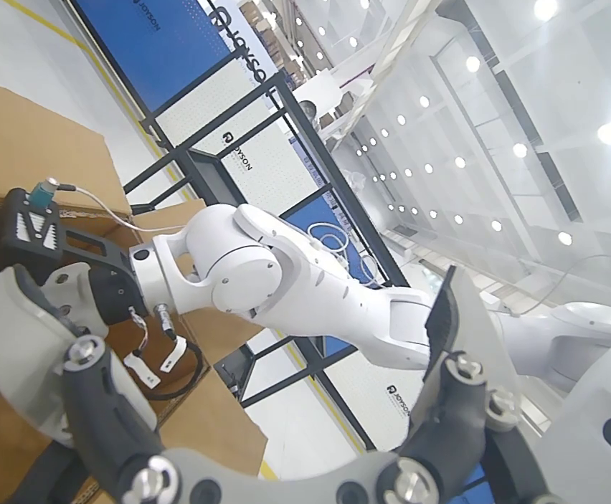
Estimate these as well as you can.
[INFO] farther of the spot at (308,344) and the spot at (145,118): The spot at (145,118)
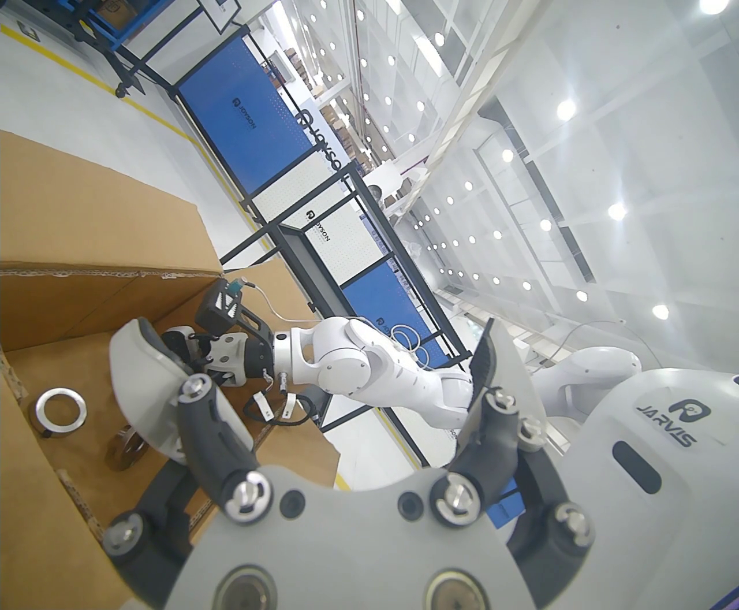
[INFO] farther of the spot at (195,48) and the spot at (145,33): The spot at (195,48)
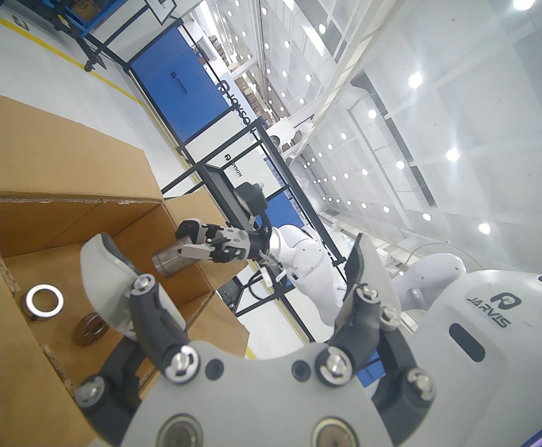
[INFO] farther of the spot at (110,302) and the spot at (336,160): The spot at (336,160)
